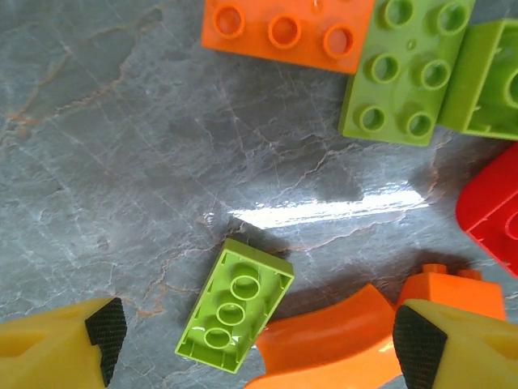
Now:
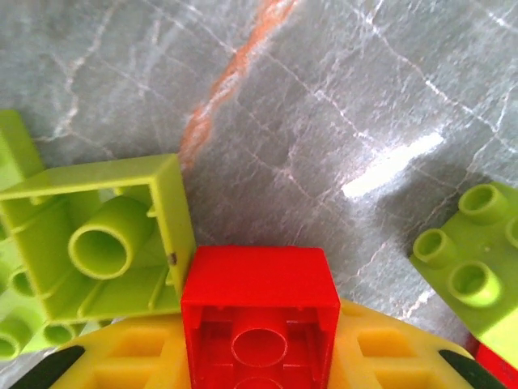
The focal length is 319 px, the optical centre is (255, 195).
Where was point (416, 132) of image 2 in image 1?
out of view
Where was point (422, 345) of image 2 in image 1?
on the gripper
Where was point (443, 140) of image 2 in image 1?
out of view
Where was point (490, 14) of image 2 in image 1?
out of view
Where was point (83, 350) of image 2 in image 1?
on the gripper
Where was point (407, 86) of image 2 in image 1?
out of view
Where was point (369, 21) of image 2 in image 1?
out of view
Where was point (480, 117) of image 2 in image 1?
out of view
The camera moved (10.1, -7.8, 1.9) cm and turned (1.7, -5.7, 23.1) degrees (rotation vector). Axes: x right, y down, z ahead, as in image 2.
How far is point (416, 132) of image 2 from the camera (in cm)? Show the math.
In image 1: out of view, so can't triangulate
Estimated depth ≈ 8.1 cm
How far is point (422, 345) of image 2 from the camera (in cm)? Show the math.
In image 1: it moves with the camera, so can't triangulate
Estimated depth ≈ 6.3 cm
